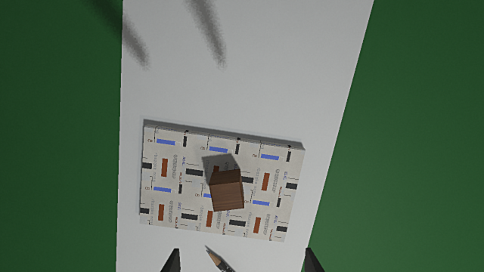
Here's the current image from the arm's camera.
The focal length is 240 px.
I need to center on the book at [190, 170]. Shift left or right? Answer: Left
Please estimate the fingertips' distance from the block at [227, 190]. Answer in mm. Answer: Around 119mm
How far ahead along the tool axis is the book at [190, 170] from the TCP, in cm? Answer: Around 15cm
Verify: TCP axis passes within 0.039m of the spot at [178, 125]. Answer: No
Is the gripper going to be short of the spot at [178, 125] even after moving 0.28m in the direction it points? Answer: No
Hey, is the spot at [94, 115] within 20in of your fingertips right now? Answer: Yes
